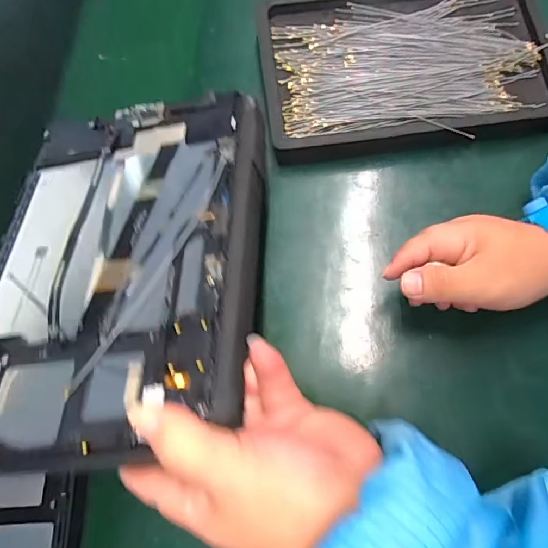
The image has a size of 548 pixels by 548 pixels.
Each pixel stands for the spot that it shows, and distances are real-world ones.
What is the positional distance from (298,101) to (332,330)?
0.192 m

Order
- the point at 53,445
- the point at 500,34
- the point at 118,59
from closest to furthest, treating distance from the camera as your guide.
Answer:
the point at 53,445, the point at 500,34, the point at 118,59

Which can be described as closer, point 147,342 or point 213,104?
point 147,342

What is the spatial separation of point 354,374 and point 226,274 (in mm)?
122

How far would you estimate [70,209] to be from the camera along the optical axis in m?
0.300

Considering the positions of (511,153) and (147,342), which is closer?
(147,342)

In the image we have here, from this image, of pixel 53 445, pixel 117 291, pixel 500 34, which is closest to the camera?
pixel 53 445

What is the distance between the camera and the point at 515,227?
0.805ft

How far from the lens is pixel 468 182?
1.083 feet

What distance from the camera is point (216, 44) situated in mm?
416

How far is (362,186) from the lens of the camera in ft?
1.126

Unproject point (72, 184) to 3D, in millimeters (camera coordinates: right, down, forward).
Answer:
(-129, -58, 315)

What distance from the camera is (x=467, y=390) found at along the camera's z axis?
274mm

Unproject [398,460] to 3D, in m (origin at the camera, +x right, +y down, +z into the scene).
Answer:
(0.048, 0.072, 0.149)

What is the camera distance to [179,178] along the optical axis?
0.288m

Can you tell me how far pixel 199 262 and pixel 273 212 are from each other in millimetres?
113

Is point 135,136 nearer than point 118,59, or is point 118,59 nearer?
point 135,136

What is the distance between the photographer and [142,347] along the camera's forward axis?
0.226 metres

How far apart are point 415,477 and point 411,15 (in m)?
0.384

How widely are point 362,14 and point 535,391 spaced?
0.345 metres

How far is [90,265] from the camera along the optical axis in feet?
0.934

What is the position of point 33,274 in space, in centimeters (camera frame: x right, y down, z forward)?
(-13.7, 0.3, 27.9)

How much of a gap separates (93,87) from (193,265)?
0.967 feet
